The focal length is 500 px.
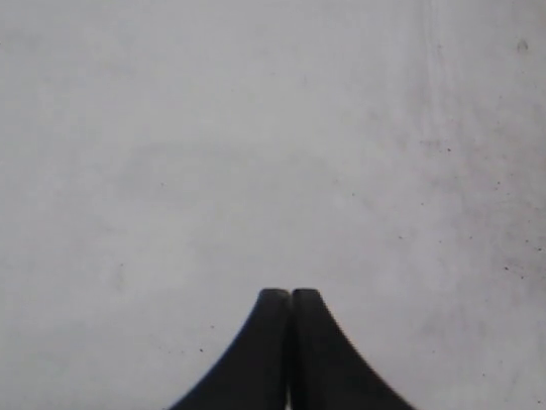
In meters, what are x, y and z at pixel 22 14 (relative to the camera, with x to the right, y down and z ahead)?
(-0.116, -0.088, 0.231)

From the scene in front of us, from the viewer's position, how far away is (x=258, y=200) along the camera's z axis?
0.689 ft

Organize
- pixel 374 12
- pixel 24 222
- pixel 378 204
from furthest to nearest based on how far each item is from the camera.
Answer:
pixel 374 12, pixel 378 204, pixel 24 222

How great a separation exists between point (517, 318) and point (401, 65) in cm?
14.6

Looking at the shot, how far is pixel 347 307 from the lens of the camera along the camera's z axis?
195 millimetres

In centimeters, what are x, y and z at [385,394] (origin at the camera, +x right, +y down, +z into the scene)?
(1.7, 2.8, 7.5)

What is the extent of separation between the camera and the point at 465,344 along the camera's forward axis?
0.652ft

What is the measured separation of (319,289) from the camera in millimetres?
196

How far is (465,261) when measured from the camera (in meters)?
0.220

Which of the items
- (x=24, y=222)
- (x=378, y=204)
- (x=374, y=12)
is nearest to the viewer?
(x=24, y=222)

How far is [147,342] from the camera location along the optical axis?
171 mm

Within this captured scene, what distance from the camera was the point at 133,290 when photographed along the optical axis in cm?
17.9

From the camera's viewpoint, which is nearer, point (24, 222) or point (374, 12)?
point (24, 222)

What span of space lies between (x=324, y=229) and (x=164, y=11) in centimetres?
14.2

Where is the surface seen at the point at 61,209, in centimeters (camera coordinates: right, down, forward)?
(-7.9, 0.2, 18.8)

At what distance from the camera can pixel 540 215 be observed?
24.3 centimetres

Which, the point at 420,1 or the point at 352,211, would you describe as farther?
the point at 420,1

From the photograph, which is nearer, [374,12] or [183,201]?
[183,201]

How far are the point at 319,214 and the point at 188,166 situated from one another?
60 mm

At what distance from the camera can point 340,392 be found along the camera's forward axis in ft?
0.247

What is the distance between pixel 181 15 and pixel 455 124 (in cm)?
15.5

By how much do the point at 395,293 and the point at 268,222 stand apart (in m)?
0.058
